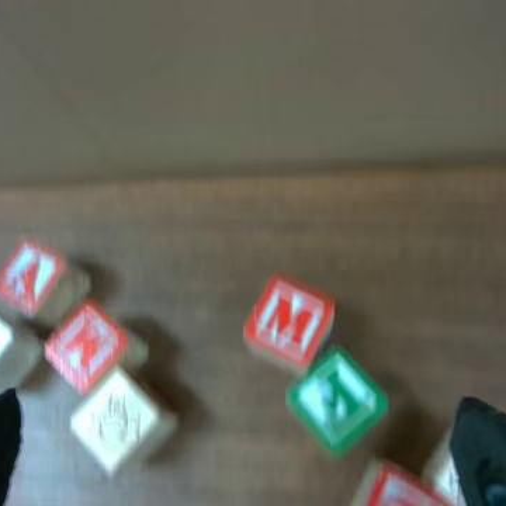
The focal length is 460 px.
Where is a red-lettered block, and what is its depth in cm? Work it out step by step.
Pixel: (291, 318)
Edge pixels: (272, 358), (308, 288)
Size in pixels = √((308 − 272)² + (358 − 288)²) = 79 px
Actual size ≈ 3.4 cm
Depth = focal length × actual size / size in pixels = 460 × 3.4 / 79 = 19.8 cm
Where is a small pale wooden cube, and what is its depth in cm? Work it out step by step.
Pixel: (122, 423)
Edge pixels: (92, 451), (149, 394)
Size in pixels = √((149 − 92)² + (451 − 394)²) = 81 px
Actual size ≈ 3.3 cm
Depth = focal length × actual size / size in pixels = 460 × 3.3 / 81 = 18.7 cm
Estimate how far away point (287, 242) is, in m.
0.240
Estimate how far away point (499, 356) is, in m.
0.203
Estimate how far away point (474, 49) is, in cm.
17.4
